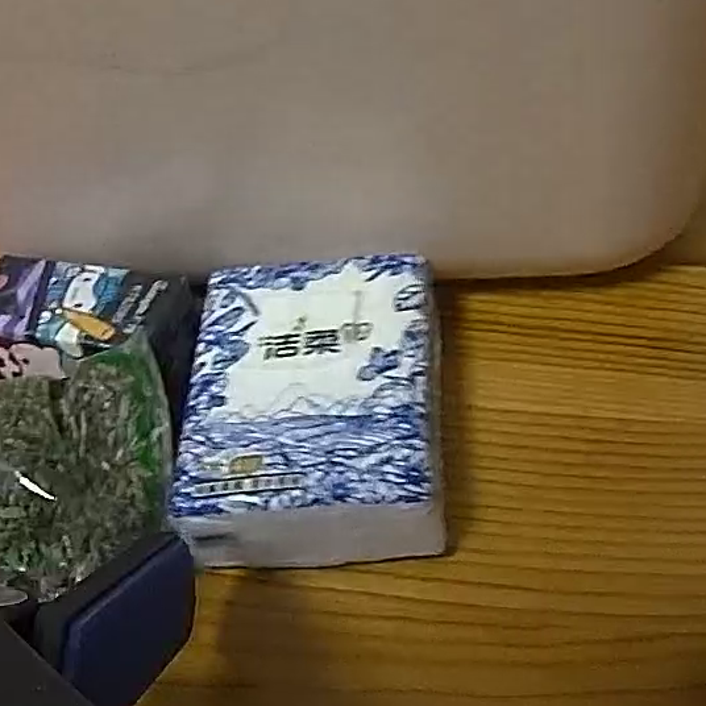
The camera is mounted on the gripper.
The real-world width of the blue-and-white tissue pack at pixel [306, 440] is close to 4.8 cm.
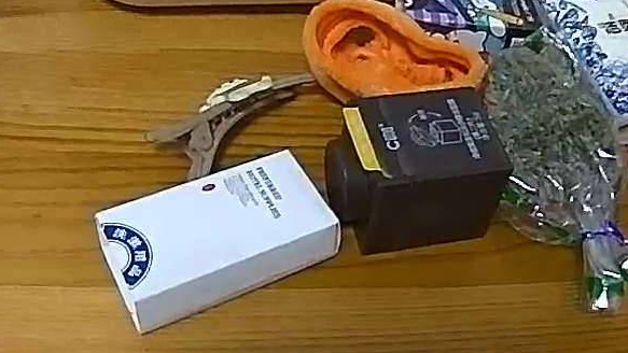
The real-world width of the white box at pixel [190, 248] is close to 3.4 cm.
